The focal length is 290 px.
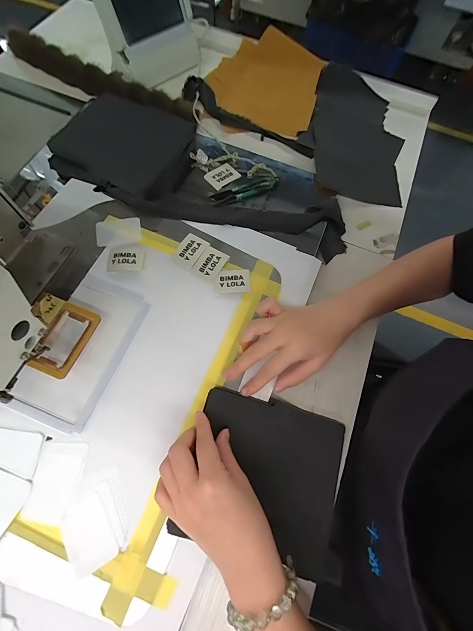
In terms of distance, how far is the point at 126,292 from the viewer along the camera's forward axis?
378 mm

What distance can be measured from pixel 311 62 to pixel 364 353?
1.843 ft

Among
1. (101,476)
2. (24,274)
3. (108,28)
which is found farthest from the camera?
(108,28)

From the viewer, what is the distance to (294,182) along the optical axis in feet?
1.516

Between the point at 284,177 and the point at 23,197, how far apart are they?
421 mm

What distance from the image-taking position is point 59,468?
306 millimetres

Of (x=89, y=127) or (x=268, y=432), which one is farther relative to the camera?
(x=89, y=127)

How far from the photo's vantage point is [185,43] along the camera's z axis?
0.543 metres

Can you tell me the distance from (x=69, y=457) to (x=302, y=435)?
0.821ft

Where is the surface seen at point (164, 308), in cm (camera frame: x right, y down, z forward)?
(-9.1, -0.9, 37.6)

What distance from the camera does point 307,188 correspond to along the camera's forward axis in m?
0.458

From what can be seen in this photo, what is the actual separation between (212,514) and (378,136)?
26.24 inches

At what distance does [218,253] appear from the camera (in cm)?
40.4

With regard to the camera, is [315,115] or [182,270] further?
[315,115]

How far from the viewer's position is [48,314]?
1.121ft

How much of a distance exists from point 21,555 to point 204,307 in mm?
304

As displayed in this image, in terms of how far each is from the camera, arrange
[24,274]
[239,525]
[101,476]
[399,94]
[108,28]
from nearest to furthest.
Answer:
[239,525], [101,476], [24,274], [108,28], [399,94]

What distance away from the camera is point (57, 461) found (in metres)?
0.308

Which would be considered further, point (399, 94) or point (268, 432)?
point (399, 94)

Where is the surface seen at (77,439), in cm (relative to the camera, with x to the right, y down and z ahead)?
(-17.0, 13.3, 31.6)

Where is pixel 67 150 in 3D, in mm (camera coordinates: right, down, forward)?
(-249, -243, 433)

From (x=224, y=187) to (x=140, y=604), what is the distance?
50.1 cm

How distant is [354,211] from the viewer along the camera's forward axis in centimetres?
48.2
